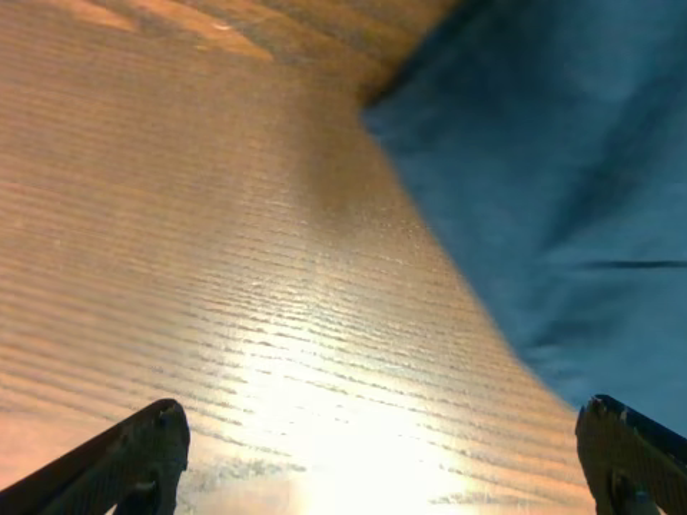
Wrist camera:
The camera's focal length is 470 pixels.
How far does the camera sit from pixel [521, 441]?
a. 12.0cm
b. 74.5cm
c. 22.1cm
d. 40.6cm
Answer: c
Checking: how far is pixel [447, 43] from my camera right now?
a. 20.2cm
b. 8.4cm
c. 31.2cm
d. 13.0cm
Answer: a
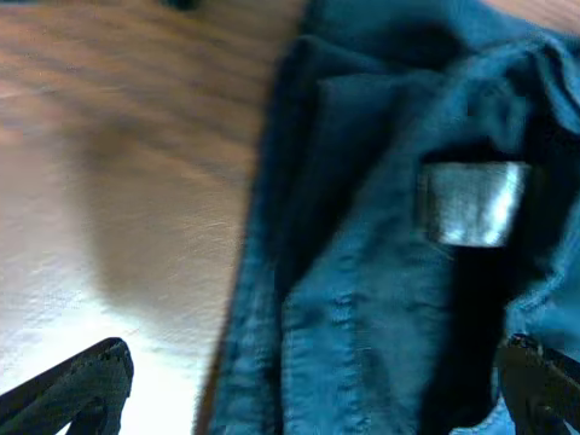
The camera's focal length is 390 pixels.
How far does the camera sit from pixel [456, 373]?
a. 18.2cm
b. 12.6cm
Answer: a
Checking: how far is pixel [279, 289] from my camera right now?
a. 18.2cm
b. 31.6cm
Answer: a
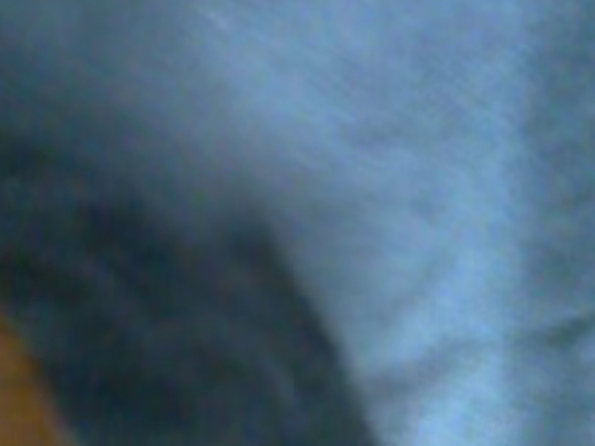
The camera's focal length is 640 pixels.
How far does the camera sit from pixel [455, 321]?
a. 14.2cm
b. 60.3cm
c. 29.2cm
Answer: a
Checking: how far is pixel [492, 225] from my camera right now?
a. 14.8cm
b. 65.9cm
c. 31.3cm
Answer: a
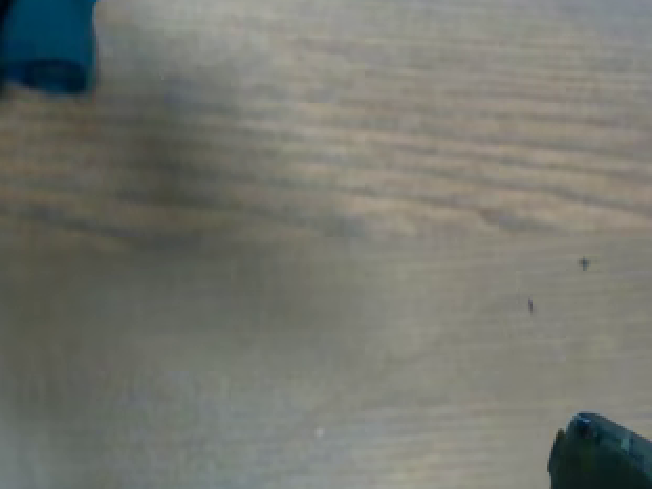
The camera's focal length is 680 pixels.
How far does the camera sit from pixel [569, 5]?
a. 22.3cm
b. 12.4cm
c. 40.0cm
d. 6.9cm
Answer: c
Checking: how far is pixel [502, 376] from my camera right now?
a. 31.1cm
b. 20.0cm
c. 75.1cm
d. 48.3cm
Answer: a
